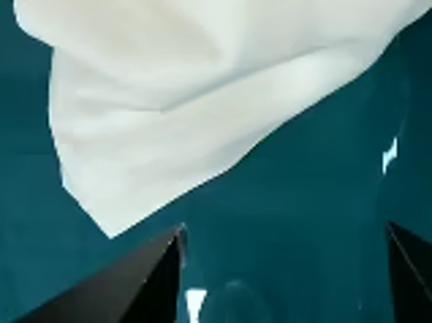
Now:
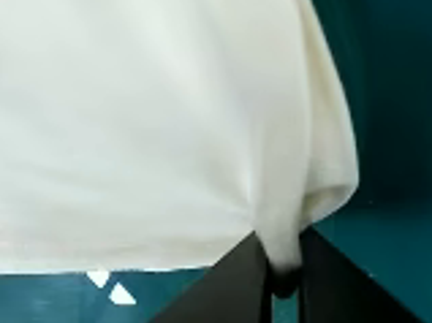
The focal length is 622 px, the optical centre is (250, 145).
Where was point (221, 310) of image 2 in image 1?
on the gripper
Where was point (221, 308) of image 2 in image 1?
on the gripper
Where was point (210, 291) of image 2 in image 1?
on the gripper
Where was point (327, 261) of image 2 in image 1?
on the gripper
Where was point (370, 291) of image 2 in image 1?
on the gripper
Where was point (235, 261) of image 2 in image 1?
on the gripper
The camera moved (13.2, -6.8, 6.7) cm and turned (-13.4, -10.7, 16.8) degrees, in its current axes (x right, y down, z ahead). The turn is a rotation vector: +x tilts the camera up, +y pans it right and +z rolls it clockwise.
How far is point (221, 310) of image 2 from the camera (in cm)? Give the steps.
Same point in image 1: it moves with the camera, so can't triangulate
Depth by eye ~ 11.5 cm
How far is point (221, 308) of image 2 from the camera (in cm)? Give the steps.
Same point in image 1: it moves with the camera, so can't triangulate
Depth by eye ~ 11.7 cm
